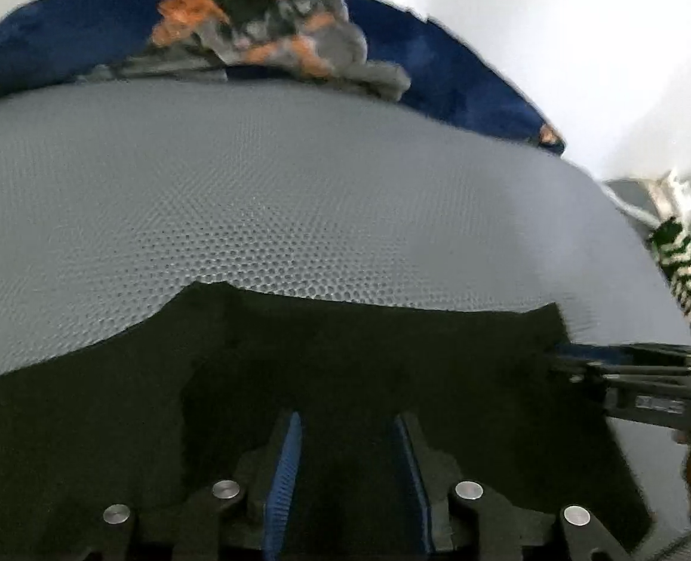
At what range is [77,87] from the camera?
10.56 inches

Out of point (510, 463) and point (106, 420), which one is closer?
point (106, 420)

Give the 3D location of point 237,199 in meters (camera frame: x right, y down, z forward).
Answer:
(-0.070, -0.055, 0.231)

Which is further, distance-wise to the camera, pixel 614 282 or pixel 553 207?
pixel 553 207

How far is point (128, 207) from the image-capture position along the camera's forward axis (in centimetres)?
19.9

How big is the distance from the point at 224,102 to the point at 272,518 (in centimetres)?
34.1

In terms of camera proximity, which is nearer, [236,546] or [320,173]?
[236,546]

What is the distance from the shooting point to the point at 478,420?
0.176 meters

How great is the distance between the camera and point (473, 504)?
65mm

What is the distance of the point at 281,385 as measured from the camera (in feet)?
0.512

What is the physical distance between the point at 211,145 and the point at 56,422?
22.2 centimetres

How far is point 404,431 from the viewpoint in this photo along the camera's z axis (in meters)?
0.096

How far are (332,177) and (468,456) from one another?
0.215m

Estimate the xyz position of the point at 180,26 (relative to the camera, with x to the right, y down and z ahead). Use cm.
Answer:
(-15.8, -25.5, 27.0)

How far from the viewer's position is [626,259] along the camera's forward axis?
41.0 centimetres

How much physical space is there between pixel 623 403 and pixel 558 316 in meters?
0.138

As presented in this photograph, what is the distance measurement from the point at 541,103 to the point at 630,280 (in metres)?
0.348

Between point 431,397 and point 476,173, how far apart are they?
0.913 feet

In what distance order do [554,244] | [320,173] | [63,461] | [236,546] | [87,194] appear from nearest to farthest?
[236,546]
[63,461]
[87,194]
[320,173]
[554,244]

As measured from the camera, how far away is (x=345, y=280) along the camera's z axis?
0.213 meters

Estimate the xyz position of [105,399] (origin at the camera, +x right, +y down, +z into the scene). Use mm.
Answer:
(-100, 47, 123)

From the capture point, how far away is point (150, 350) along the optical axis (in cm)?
14.2

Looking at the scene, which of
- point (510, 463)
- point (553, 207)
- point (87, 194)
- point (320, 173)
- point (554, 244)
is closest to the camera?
point (510, 463)
